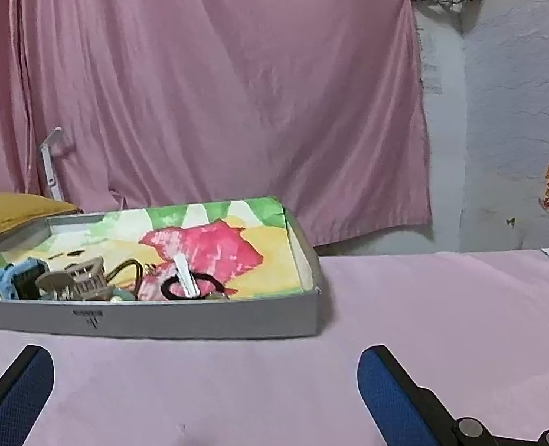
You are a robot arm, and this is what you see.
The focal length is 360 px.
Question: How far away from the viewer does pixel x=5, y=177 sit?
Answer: approximately 134.1 centimeters

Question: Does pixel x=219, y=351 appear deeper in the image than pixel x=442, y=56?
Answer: no

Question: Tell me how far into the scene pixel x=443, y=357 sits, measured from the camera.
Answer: approximately 22.1 centimeters

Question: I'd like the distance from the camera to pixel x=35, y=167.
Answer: approximately 131.4 centimeters

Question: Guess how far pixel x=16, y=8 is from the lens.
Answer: approximately 107.4 centimeters

